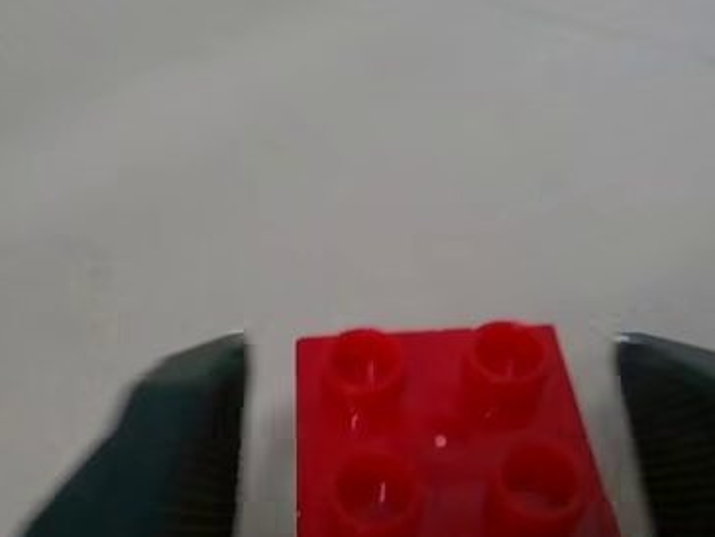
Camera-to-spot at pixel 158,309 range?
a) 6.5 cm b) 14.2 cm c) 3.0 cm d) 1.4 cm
b)
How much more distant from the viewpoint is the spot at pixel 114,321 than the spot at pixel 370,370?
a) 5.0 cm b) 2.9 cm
a)
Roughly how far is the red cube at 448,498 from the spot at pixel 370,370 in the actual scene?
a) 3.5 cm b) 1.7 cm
b)
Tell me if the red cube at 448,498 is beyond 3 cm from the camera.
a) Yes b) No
a)
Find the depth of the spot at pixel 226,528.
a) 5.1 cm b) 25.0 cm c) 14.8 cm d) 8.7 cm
d)
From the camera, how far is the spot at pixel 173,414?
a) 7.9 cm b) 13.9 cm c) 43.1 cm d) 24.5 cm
a)
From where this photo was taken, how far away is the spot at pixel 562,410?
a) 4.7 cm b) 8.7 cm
b)
